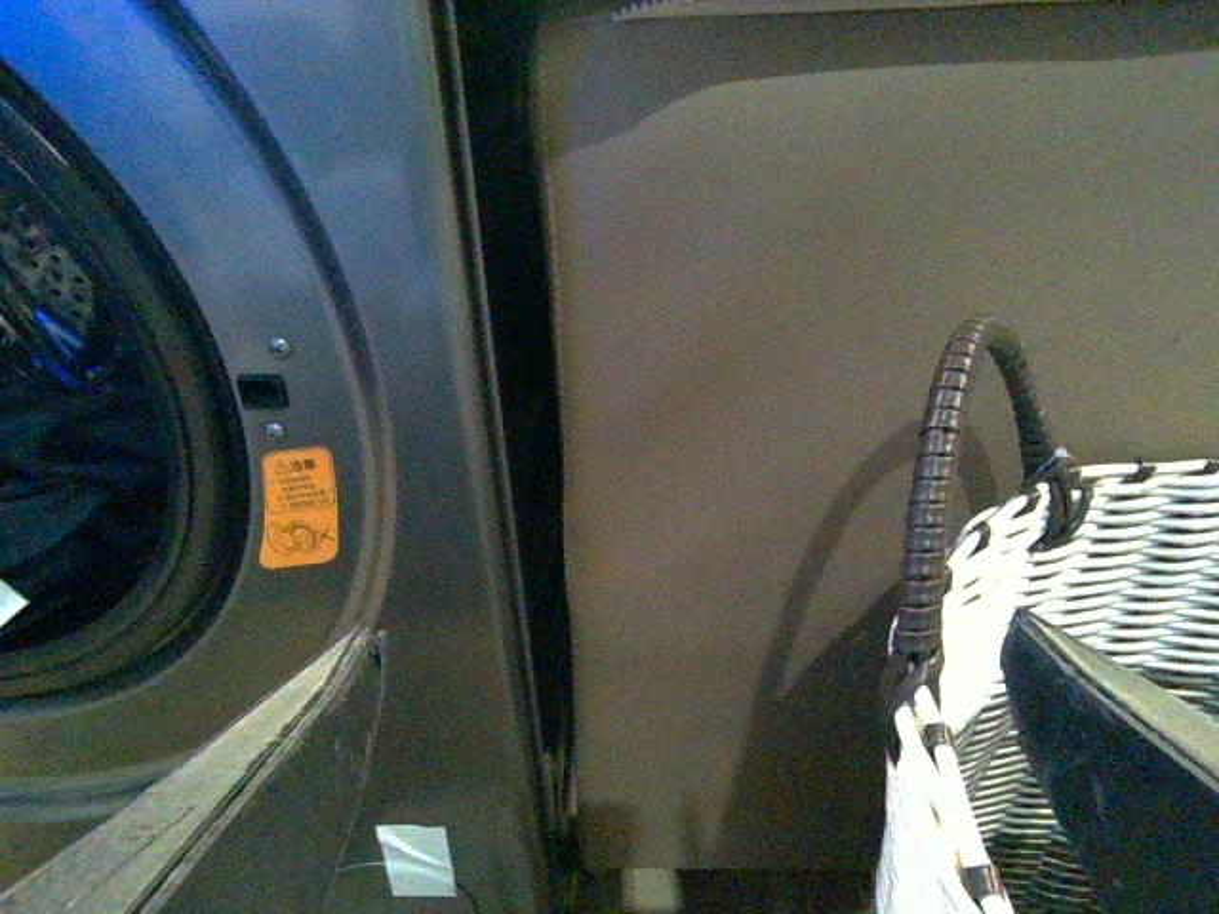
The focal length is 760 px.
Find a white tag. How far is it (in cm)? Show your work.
Location: (416, 852)
Endpoints: (385, 860), (450, 860)
Size in pixels = 450 - 385 = 65 px
Actual size ≈ 4.0 cm
Distance from the camera = focal length * actual size / size in pixels = 760 * 4.0 / 65 = 46.8 cm
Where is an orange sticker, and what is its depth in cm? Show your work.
Location: (298, 476)
Endpoints: (265, 508), (338, 508)
Size in pixels = 338 - 265 = 73 px
Actual size ≈ 3.3 cm
Distance from the camera = focal length * actual size / size in pixels = 760 * 3.3 / 73 = 34.4 cm
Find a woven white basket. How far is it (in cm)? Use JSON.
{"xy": [1128, 581], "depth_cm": 34.5}
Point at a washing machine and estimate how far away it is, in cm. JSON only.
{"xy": [256, 465], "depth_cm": 32.5}
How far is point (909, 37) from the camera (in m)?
0.253
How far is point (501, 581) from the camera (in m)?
0.350
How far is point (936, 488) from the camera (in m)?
0.200
